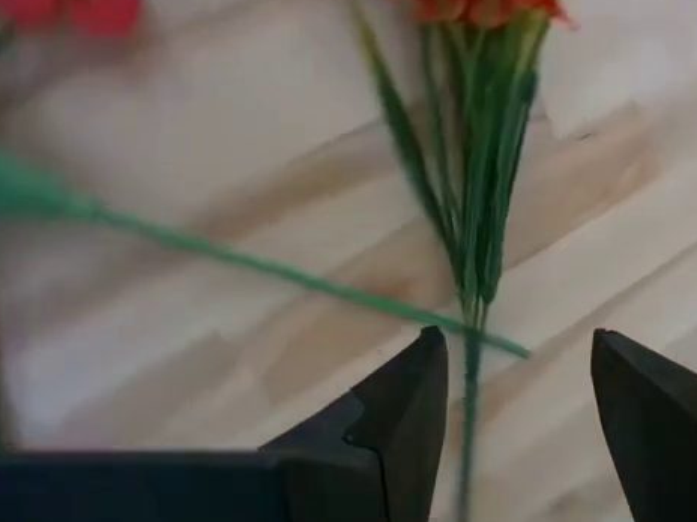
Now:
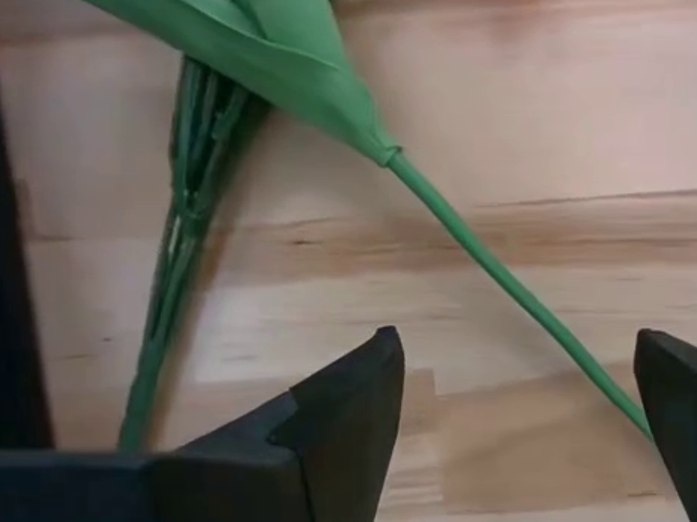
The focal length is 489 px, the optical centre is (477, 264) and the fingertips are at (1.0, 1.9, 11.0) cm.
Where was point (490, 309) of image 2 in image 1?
[229, 278]
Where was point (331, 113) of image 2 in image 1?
[38, 204]
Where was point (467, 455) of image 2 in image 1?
[271, 366]
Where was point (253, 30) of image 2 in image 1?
out of view
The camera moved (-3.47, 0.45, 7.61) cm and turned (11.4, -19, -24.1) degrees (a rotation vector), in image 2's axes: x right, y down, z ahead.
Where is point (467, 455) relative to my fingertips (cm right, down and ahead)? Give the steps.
In image 1: (271, 366)
Lens distortion: small
With the camera's turn undone = (271, 366) rotated by (-11.4, 19, 24.1) degrees = (394, 398)
Shift in x = 394 - 467 = -73 px
Pixels from centre = 394 - 477 = -83 px
Depth = (focal length * move right - pixels from centre * move ahead) / shift = (489 * (-3.47) - (-83) * 7.61) / (-73) = (-1696.83 - (-631.63)) / (-73) = -1065.2 / (-73) = 14.6 cm
Right of the camera = (x - centre x) * depth / focal length = (467 - 477) * 14.6 / 489 = -0.3 cm
Down from the camera = (y - centre y) * depth / focal length = (455 - 264) * 14.6 / 489 = 5.7 cm
Offset = (right, down, depth) - fingertips = (-0.3, 5.7, 14.6) - (1.0, 1.9, 11.0) = (-1.3, 3.8, 3.6) cm
Is that point where the fingertips would close? no
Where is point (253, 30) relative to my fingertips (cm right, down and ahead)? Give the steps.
In image 1: out of view, so can't triangulate
Depth by eye ~ 10.3 cm
Right of the camera = (x - centre x) * depth / focal length = (253 - 477) * 10.3 / 489 = -4.7 cm
Down from the camera = (y - centre y) * depth / focal length = (30 - 264) * 10.3 / 489 = -4.9 cm
Offset = (right, down, depth) - fingertips = (-4.7, -4.9, 10.3) - (1.0, 1.9, 11.0) = (-5.7, -6.8, -0.7) cm
Is that point where the fingertips would close? no
